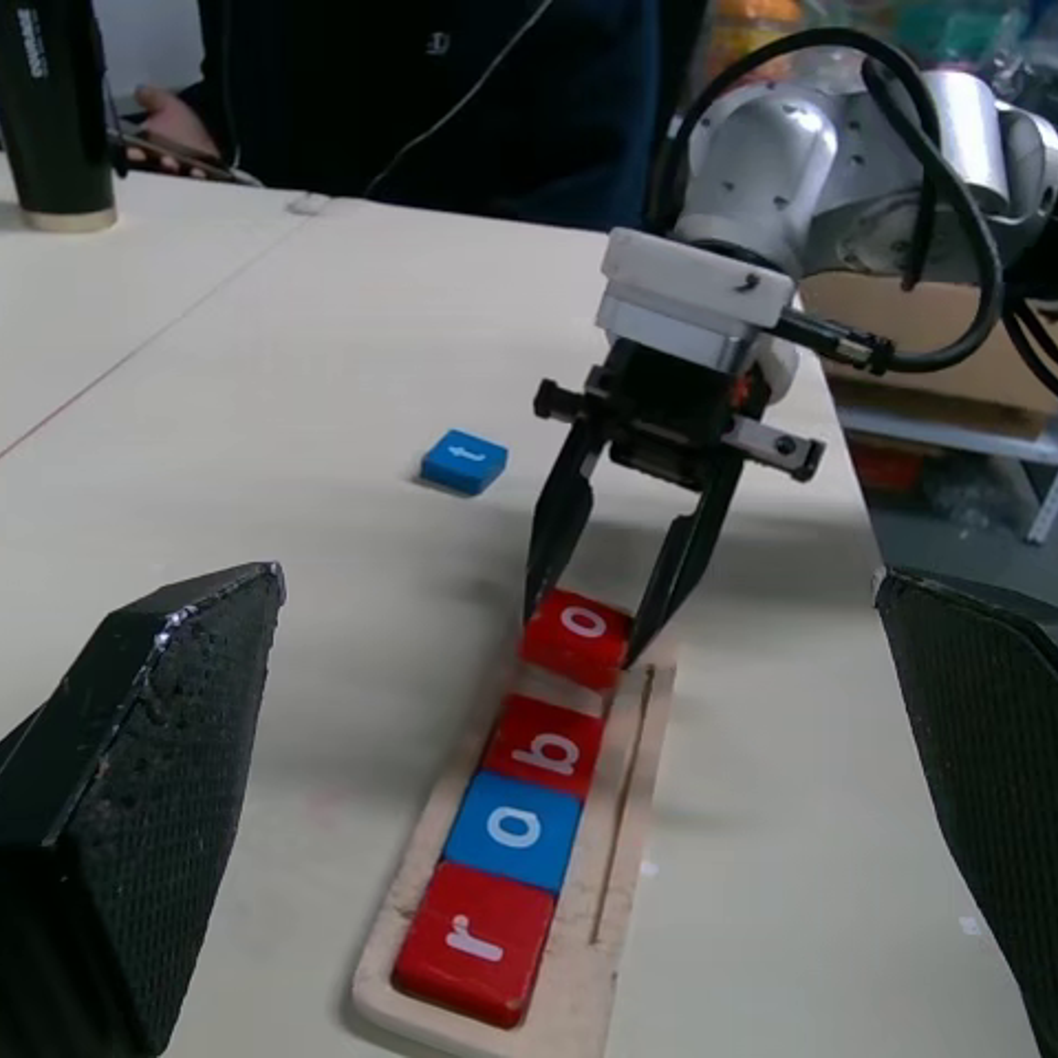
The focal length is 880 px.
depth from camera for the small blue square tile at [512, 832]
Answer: Maybe 23.7 centimetres.
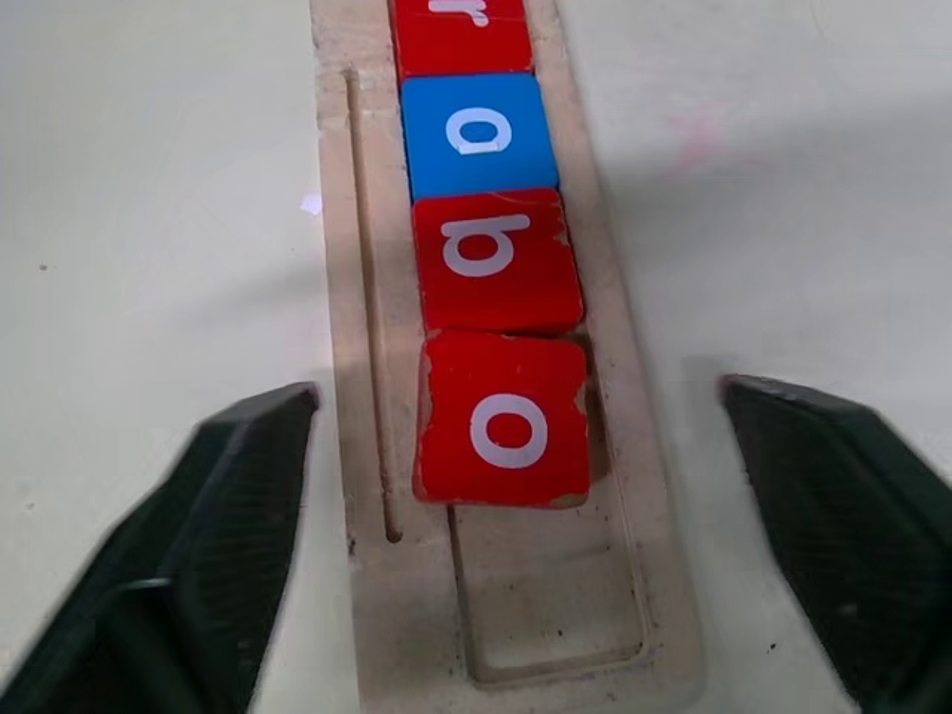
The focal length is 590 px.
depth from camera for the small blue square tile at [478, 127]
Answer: Maybe 13.3 centimetres.
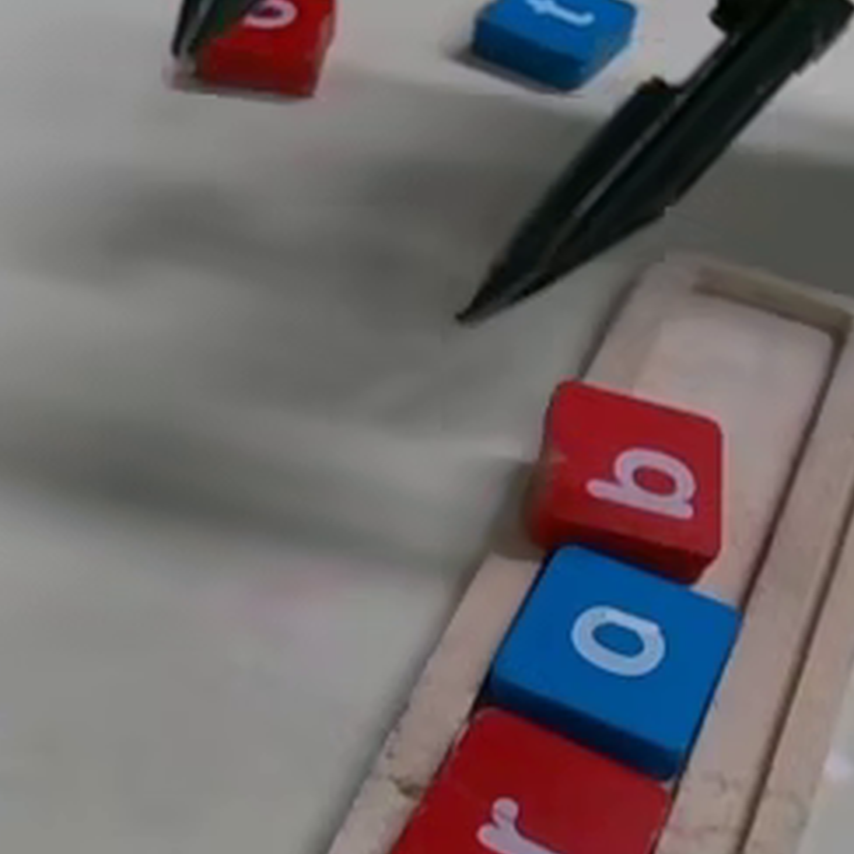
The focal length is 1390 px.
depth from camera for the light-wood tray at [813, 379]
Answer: Maybe 27.4 centimetres.
